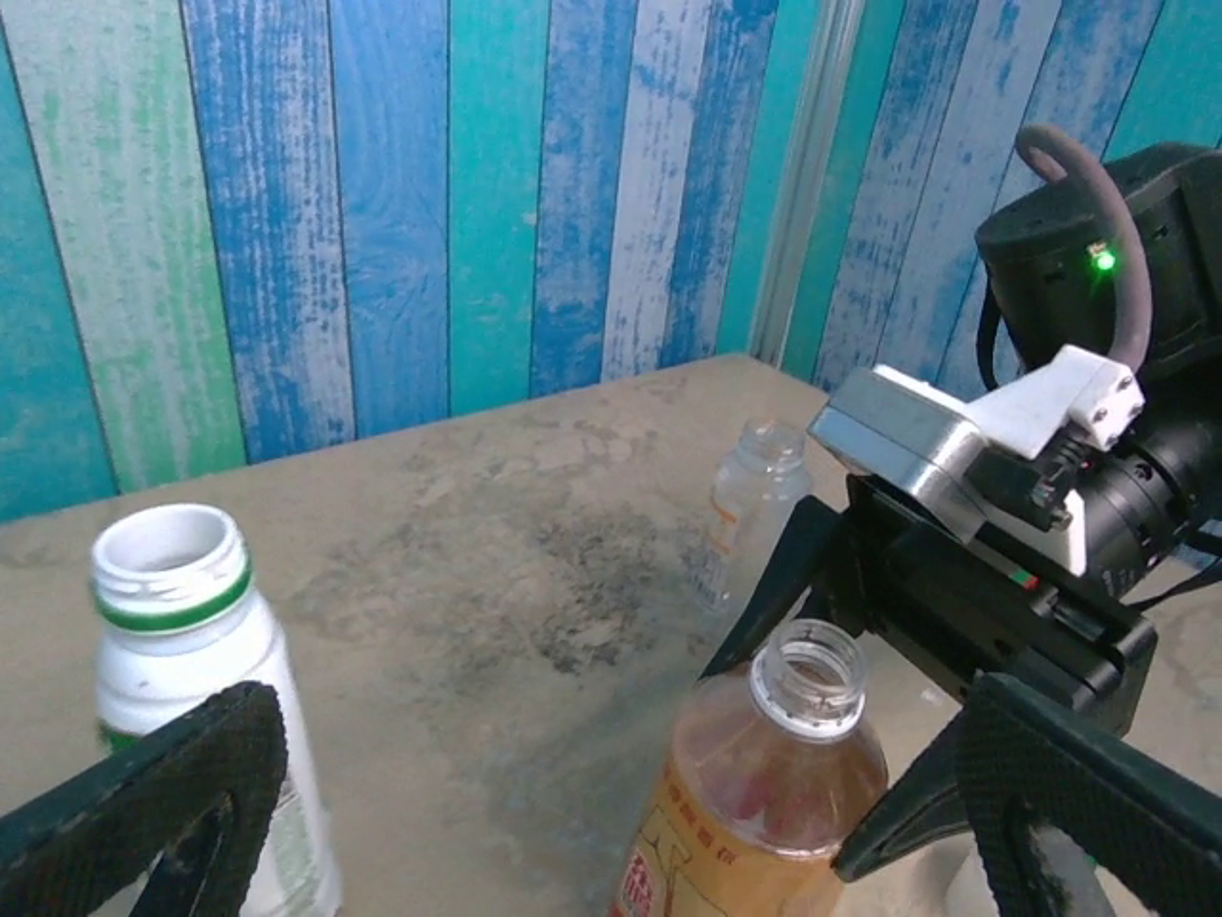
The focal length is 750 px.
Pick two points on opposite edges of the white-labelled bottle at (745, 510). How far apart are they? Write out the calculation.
Physical span: about 12.4 cm
Edges: (697, 596), (794, 426)
Apparent span = sqrt((794 - 697)^2 + (596 - 426)^2) = 196 px
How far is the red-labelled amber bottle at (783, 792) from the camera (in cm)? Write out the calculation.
Physical span: about 5.6 cm
Edges: (669, 752), (858, 819)
Apparent span = sqrt((858 - 669)^2 + (819 - 752)^2) = 201 px
Distance = focal length * physical span / apparent span = 750 * 5.6 / 201 = 20.9 cm
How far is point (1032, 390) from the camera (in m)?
0.178
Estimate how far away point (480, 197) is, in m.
0.661
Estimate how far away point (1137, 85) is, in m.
0.636
